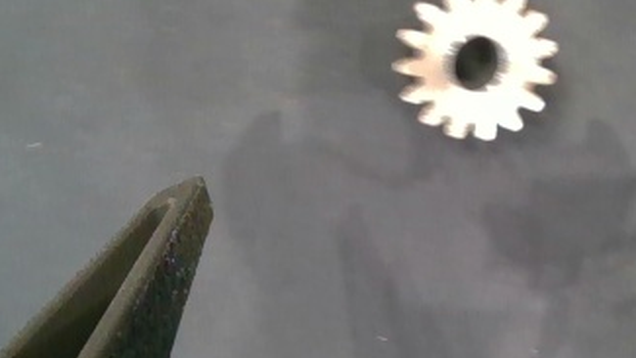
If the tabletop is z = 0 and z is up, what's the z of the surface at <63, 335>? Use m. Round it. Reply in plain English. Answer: Measured up from the tabletop, the surface at <63, 335> is at 0.12 m.
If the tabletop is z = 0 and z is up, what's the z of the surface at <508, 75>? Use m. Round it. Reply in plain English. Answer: Measured up from the tabletop, the surface at <508, 75> is at 0.02 m.
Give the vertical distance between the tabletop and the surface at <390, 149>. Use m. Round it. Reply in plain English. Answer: The surface at <390, 149> is 0.00 m above the tabletop.
